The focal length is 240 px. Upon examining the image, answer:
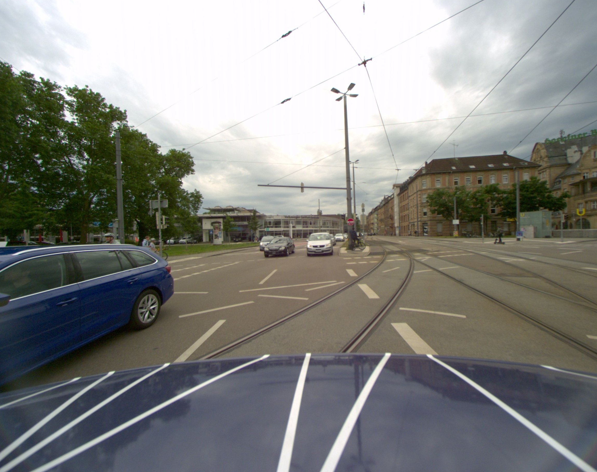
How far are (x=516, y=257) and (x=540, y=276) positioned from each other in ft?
22.4

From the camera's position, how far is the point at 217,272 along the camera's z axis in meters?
11.2

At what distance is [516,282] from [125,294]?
33.3ft

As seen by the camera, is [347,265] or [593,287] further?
[347,265]

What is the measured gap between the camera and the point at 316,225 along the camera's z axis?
74643 mm

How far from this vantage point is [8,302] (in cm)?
286

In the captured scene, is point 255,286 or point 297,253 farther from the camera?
point 297,253

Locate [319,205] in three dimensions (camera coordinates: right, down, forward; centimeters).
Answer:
(695, -971, 7445)

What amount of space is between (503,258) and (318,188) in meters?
13.7

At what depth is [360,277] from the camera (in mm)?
8782

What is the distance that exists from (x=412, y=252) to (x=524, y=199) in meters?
42.9

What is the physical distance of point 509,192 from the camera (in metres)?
45.0

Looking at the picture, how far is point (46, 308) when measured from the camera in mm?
2727

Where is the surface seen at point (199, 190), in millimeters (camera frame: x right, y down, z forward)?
(-18084, -8365, 44339)

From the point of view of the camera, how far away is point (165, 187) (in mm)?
35347

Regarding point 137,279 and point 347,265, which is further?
point 347,265

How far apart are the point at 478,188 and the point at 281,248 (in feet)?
191

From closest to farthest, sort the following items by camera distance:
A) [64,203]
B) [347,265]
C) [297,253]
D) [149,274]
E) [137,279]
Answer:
[137,279] < [149,274] < [347,265] < [297,253] < [64,203]

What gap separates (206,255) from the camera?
22.1 m

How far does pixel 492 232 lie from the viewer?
2082 inches

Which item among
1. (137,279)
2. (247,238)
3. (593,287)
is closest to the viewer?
(137,279)

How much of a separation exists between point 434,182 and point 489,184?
1215 centimetres

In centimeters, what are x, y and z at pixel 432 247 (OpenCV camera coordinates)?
(1338, 117, 2292)
